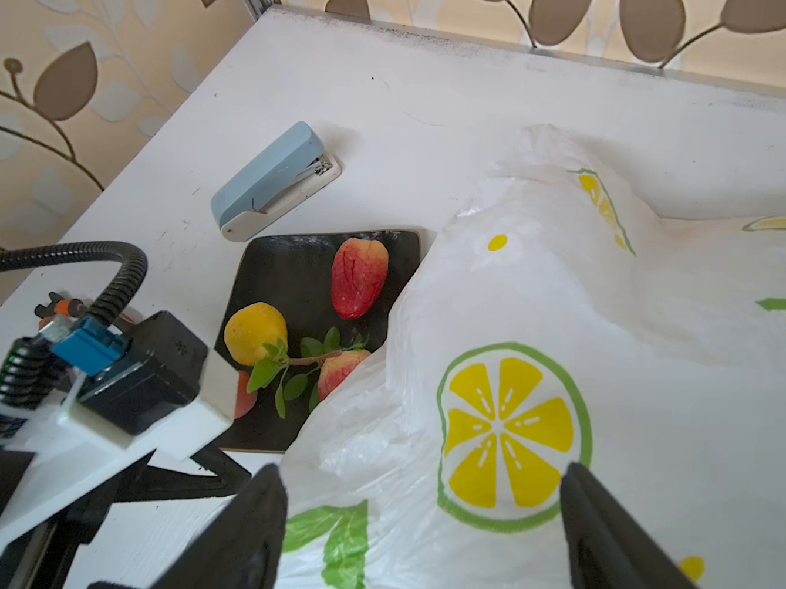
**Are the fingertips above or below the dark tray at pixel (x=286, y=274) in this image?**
Below.

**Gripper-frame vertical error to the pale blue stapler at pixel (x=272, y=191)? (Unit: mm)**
Down 47 millimeters.

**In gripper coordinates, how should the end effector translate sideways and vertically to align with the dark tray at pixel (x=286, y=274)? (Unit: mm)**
Left 138 millimeters / down 111 millimeters.

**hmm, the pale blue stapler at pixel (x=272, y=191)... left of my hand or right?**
Left.

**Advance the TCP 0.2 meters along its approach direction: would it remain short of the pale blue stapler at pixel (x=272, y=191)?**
Yes.

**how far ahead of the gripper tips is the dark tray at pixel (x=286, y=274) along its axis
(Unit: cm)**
Roughly 30.6 centimeters.

